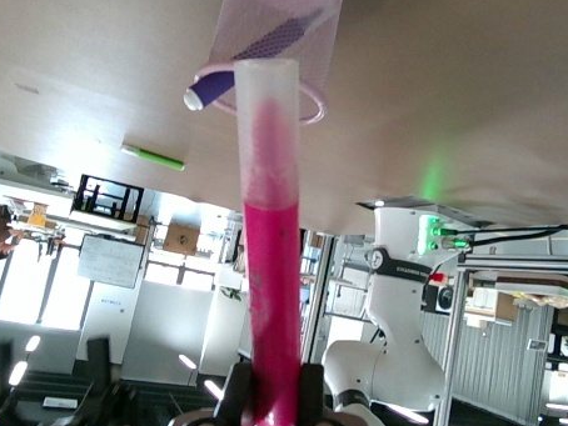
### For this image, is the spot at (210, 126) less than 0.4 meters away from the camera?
Nope.

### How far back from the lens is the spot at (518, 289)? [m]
1.732 meters.

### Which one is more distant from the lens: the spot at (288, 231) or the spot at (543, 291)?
The spot at (543, 291).

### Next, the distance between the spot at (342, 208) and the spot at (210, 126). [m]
0.485 meters.

